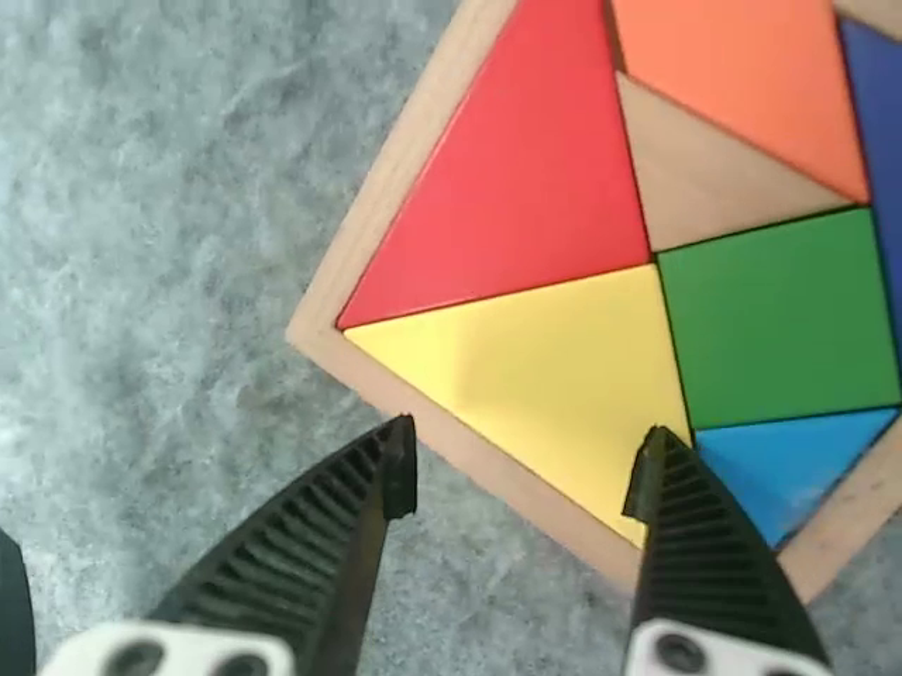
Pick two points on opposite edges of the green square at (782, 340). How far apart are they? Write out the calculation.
Physical size: about 3.7 cm
Edges: (763, 228), (796, 415)
Size in pixels = sqrt((796 - 763)^2 + (415 - 228)^2) = 190 px
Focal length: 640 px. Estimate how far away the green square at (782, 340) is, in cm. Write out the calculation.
Distance = focal length * physical size / size in pixels = 640 * 3.7 / 190 = 12.5 cm
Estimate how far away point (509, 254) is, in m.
0.140
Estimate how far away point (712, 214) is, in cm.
12.6
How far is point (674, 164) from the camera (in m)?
0.128
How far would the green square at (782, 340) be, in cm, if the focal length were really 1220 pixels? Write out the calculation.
Distance = focal length * physical size / size in pixels = 1220 * 3.7 / 190 = 23.8 cm
